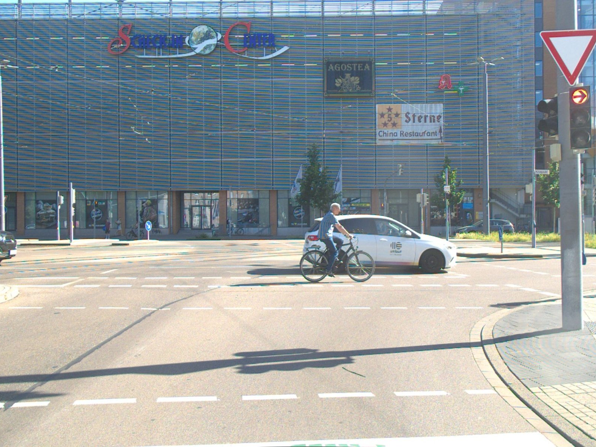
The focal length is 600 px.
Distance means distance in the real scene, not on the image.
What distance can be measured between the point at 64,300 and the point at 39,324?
2.26 m

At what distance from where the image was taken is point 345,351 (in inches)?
281

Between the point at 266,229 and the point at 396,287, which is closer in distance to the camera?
the point at 396,287

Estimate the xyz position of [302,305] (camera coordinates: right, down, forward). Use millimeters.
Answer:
(80, 1386, 10640)

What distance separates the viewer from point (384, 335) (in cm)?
823

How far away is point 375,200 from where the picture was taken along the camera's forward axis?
2486 inches

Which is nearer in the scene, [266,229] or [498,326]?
[498,326]

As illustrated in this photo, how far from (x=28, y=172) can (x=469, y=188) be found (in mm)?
46449

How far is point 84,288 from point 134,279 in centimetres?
187

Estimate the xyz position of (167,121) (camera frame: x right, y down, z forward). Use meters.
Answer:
(-13.67, -10.15, 63.18)

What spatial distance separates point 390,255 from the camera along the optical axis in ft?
54.1

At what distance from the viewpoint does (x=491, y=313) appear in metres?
10.1

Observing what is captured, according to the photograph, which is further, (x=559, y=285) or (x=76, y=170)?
(x=76, y=170)

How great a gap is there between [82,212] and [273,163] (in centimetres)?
2090

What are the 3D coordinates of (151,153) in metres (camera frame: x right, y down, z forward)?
(-15.40, -7.03, 63.30)

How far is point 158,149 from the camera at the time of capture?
208 feet

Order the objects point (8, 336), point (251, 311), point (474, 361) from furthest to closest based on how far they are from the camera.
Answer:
point (251, 311) > point (8, 336) > point (474, 361)

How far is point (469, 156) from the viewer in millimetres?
62279

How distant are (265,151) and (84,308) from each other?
53.7 meters

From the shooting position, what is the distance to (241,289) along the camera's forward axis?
1265 centimetres

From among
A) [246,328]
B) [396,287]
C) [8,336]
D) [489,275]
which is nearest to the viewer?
[8,336]

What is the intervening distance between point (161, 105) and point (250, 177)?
11735 mm

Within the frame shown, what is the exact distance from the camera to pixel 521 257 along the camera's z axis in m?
22.2
